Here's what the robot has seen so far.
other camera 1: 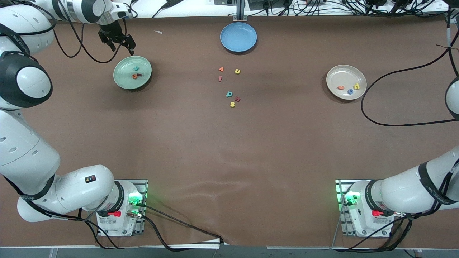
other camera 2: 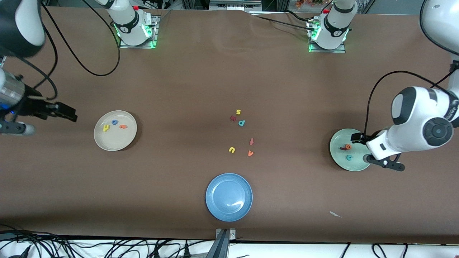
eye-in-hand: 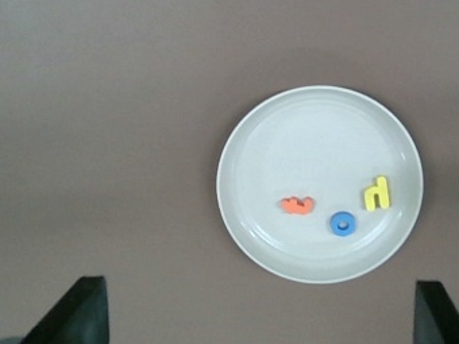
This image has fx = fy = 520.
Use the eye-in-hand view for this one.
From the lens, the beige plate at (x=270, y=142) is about 514 millimeters away.
